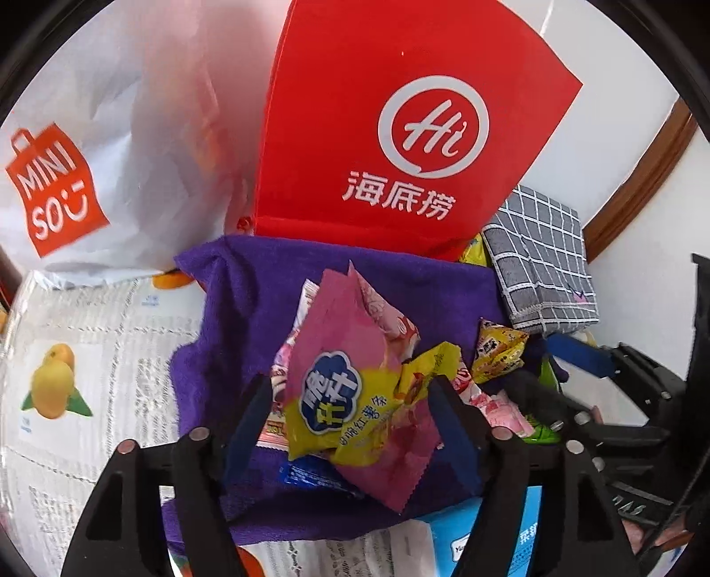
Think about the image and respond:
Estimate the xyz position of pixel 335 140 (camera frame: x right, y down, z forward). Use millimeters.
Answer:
(-10, -109, 154)

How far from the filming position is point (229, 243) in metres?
0.190

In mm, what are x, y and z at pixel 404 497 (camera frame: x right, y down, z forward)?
(30, 107, 125)

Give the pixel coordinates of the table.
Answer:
(89, 333)

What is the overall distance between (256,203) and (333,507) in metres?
0.215

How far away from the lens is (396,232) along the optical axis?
0.235 meters

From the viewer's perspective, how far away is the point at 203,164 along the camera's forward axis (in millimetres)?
151

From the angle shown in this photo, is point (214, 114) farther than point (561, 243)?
No

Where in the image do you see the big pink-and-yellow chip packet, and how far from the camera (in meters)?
(346,377), 0.109 meters

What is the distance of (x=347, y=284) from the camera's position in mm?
133

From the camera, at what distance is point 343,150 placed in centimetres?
16.2

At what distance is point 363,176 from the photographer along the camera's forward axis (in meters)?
0.183

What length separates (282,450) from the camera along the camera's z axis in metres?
0.146

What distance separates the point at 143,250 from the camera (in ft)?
0.511

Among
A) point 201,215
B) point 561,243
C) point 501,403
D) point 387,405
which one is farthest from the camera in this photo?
point 561,243

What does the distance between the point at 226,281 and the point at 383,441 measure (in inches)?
5.80

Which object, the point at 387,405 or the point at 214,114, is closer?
the point at 387,405

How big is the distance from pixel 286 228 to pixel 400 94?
136mm

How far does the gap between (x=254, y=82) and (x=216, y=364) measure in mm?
243
